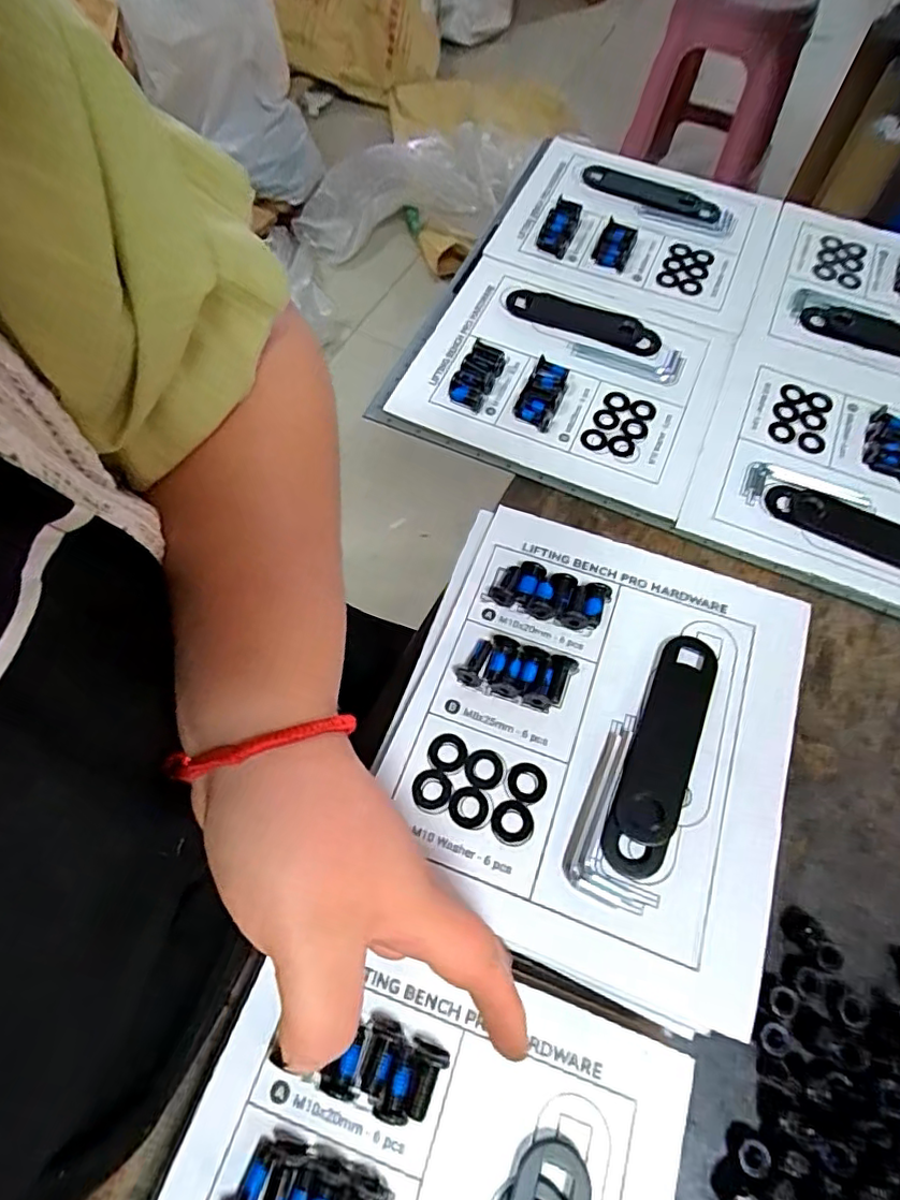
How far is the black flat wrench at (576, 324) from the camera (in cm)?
49.6
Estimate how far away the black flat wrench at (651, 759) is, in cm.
31.0
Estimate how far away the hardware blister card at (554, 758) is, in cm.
32.2
